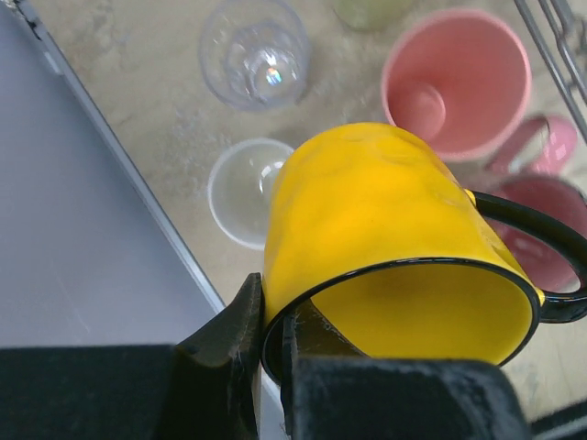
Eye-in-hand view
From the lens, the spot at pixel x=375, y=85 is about 13.4 inches away.
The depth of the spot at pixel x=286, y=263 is 4.2 inches.
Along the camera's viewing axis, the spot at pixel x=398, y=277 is 6.2 inches out.
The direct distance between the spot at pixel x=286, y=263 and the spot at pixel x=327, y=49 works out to 11.6 inches.
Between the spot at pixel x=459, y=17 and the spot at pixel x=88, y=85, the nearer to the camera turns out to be the spot at pixel x=459, y=17.
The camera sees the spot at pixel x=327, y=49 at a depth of 13.4 inches.
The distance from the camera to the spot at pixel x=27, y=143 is 12.8 inches.
